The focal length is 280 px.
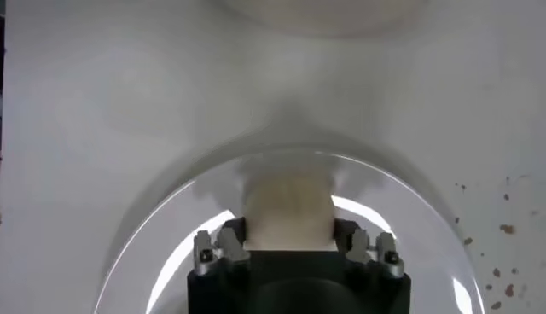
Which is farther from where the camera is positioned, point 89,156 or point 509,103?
point 509,103

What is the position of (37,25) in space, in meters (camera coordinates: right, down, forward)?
(-0.201, -0.112, 0.234)

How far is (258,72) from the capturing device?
0.25 meters

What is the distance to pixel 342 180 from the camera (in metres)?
0.23

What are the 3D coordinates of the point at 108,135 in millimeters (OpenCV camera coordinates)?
(-142, -19, 235)

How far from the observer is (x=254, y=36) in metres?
0.25

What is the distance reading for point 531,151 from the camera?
0.26 meters

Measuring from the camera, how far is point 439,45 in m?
0.26

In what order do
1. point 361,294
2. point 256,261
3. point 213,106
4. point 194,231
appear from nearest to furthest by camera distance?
point 361,294 → point 256,261 → point 194,231 → point 213,106

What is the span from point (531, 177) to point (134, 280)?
360 millimetres

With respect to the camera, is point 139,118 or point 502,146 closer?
point 139,118

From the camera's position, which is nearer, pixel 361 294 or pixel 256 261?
pixel 361 294

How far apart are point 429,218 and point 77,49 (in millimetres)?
333

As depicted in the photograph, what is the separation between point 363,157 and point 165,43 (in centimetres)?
20.1

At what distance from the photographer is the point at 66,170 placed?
23.1 cm

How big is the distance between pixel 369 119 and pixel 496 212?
14.6cm

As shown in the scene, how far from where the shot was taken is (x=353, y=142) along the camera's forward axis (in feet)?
0.82

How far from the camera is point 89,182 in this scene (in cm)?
23.2

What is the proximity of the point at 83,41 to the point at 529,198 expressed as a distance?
1.396 feet

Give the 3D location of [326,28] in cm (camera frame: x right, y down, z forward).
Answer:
(4.5, -11.7, 25.2)

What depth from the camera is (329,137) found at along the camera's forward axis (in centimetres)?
24.8

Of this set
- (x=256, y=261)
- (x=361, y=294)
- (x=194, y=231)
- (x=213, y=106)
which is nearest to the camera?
(x=361, y=294)

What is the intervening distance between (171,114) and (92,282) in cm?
15.3
